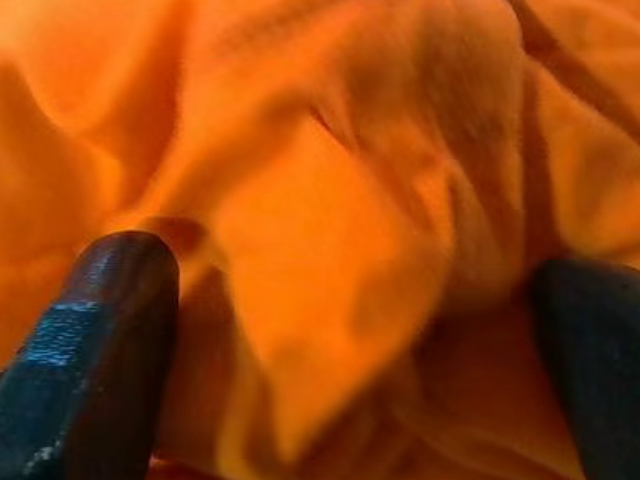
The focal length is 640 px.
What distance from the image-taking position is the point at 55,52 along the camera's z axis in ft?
0.320

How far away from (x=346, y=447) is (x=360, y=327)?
0.021 meters

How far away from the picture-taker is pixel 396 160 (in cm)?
8.0

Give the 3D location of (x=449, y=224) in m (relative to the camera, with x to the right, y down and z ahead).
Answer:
(0.016, -0.002, 0.079)

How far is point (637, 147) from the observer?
0.324 feet

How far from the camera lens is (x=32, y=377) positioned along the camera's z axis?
64 millimetres

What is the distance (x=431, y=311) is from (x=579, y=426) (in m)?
0.028

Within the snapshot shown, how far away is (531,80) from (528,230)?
0.079 feet

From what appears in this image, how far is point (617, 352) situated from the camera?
0.076m

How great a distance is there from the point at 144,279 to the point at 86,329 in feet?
0.041

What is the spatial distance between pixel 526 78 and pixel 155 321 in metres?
0.067

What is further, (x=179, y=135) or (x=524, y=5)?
(x=524, y=5)

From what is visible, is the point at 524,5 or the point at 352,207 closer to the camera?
the point at 352,207

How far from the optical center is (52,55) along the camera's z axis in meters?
0.098

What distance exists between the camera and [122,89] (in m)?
0.093

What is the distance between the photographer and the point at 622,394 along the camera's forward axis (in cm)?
7.5

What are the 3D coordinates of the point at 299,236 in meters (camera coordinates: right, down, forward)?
(-0.003, 0.000, 0.079)

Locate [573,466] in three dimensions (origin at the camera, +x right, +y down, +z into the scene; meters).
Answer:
(0.037, 0.033, 0.092)

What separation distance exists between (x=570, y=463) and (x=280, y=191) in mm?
57

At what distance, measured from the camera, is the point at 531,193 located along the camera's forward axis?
0.096m
